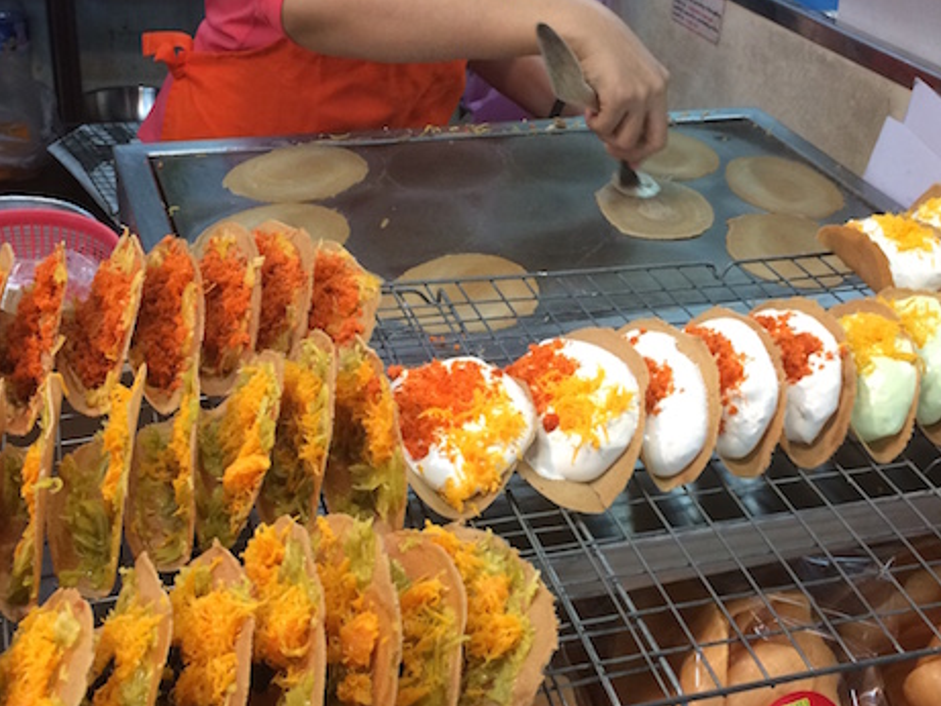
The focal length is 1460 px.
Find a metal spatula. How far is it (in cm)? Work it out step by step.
Position in the image: (584, 98)
Edge pixels: (537, 23), (644, 196)
Size in pixels = sqrt((644 - 537)^2 + (196 - 23)^2) = 203 px
Actual size ≈ 18.4 cm
Distance = focal length * actual size / size in pixels = 1460 * 18.4 / 203 = 132.3 cm
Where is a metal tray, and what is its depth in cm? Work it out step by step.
Position in the image: (478, 190)
Edge pixels: (123, 196), (882, 196)
Size in pixels = 882 - 123 = 759 px
Actual size ≈ 70.8 cm
Distance = focal length * actual size / size in pixels = 1460 * 70.8 / 759 = 136.2 cm
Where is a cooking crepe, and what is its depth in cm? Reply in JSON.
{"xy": [278, 680], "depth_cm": 73.5}
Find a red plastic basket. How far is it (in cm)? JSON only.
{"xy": [13, 231], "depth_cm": 127.8}
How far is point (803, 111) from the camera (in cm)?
165.4
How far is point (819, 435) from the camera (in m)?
0.955
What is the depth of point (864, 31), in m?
1.557
